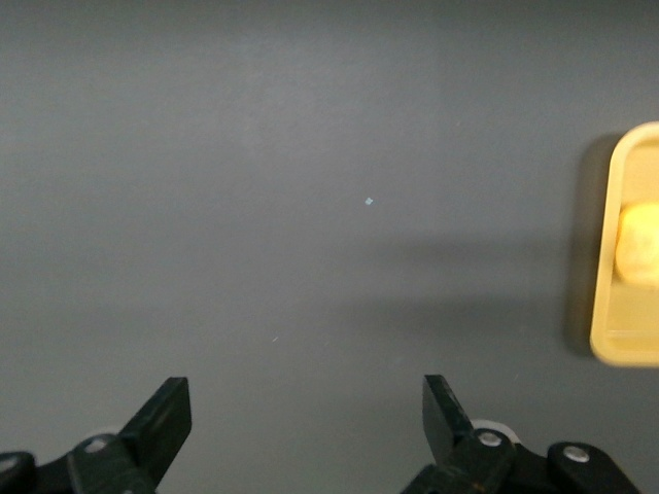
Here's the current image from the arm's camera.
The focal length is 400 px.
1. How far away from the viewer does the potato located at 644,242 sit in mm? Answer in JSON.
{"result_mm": 399}
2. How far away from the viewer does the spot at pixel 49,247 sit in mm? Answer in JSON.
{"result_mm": 519}
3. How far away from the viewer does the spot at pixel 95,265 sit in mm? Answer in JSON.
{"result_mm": 518}
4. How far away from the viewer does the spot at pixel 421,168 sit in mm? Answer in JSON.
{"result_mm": 451}
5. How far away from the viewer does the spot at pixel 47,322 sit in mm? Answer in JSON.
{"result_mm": 545}
